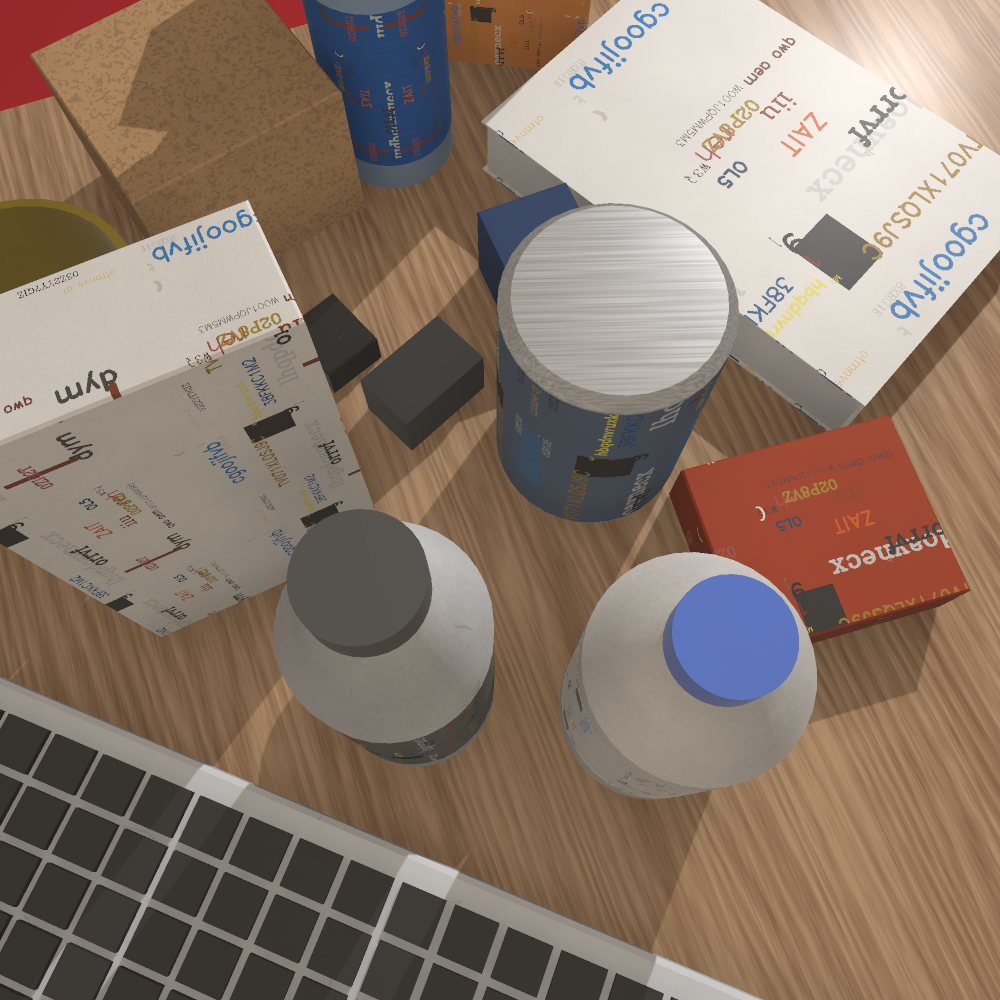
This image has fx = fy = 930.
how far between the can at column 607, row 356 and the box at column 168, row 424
about 12.4 cm
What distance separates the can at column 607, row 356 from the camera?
about 27.2 cm
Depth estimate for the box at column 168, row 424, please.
about 22.5 cm
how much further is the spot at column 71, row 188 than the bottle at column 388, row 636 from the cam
about 23.2 cm
